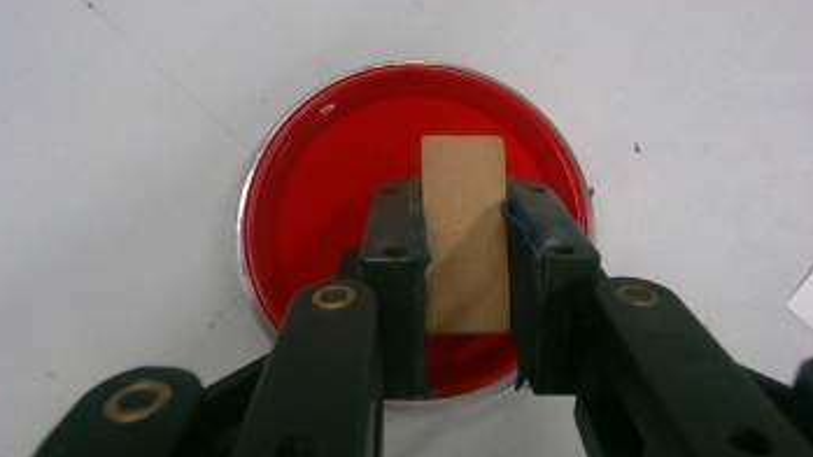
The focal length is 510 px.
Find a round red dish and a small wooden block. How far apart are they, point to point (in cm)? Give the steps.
Round red dish: at (341, 148), depth ≈ 11.5 cm
Small wooden block: at (462, 157), depth ≈ 9.8 cm
Gap in the image plane ≈ 2.7 cm
Depth gap = 11.5 - 9.8 = 1.7 cm
Total distance = sqrt(gap in the image plane^2 + depth gap^2) = sqrt(2.7^2 + 1.7^2) = 3.2 cm
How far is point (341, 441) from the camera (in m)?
0.05
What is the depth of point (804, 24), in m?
0.14
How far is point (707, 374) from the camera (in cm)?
6.1
